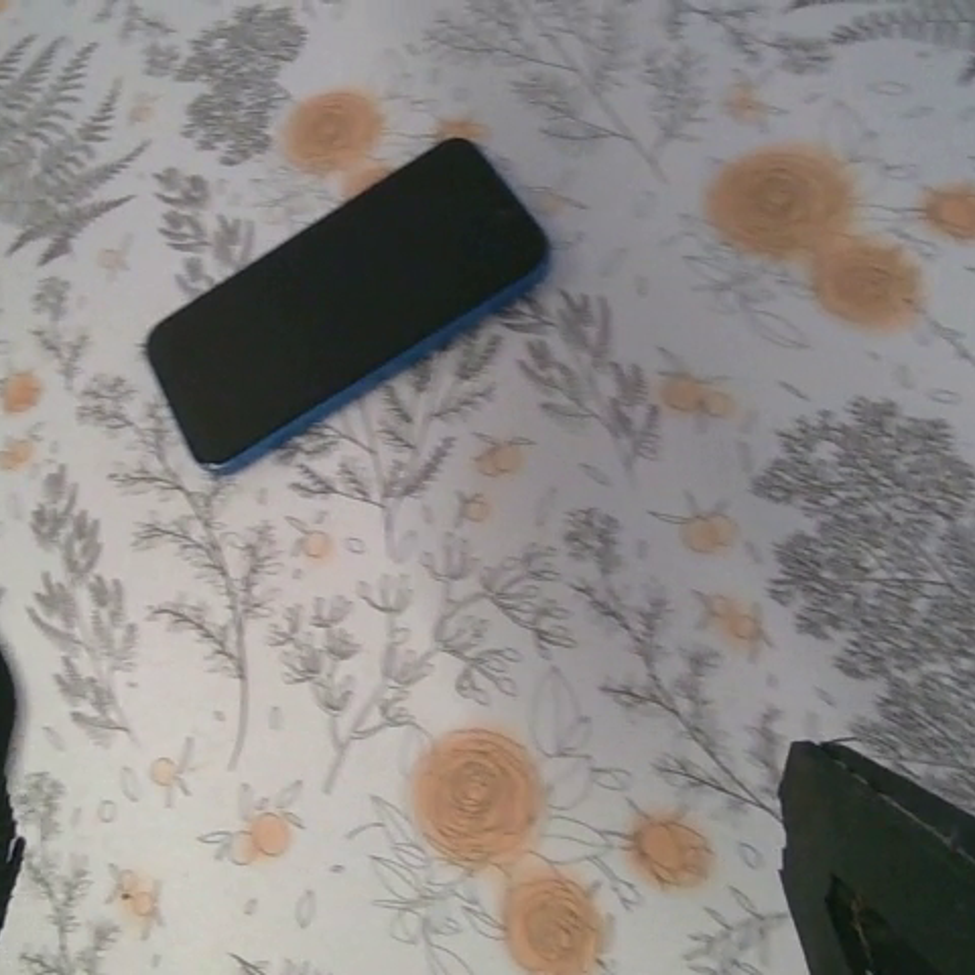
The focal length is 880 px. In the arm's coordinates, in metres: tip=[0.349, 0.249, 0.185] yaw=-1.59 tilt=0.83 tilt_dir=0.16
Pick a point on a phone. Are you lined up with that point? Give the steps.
Phone: pixel (397, 273)
Going straight down, the gripper lands at: (525, 824)
Gap right in the image ≈ -0.035 m
Gap up in the image ≈ 0.184 m
Image right, in the arm's axes = (cos(yaw), sin(yaw)) = (cos(-1.59), sin(-1.59)) = (-0.019, -1.000)
Image up, in the arm's axes = (-sin(yaw), cos(yaw)) = (1.000, -0.019)
Move = gap right * image right + gap up * image up = -0.035 * (-0.019, -1.000) + 0.184 * (1.000, -0.019) = (0.185, 0.032) m
New position = tip + move = (0.349, 0.249) + (0.185, 0.032) = (0.534, 0.281) m
Distance to move = sqrt(0.185^2 + 0.032^2) = 0.188 m
Lined up (within 0.02 m)? 0.188 >= 0.02, so no
